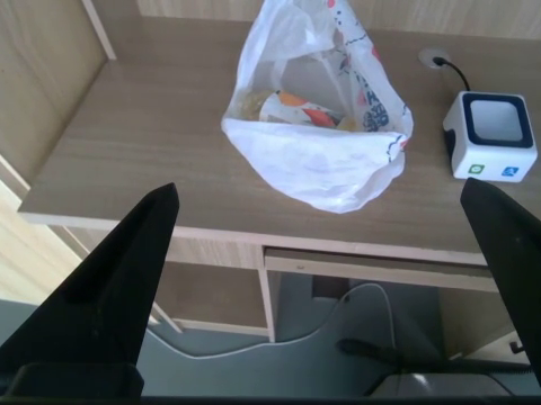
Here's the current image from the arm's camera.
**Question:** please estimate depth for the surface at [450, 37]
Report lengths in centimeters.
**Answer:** 68.9

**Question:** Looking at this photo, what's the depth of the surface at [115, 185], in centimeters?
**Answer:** 50.5

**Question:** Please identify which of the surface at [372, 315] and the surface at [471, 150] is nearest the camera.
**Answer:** surface at [471, 150]

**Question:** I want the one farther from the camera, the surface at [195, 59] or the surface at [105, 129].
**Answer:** surface at [195, 59]

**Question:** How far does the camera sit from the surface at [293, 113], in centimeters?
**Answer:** 49.4

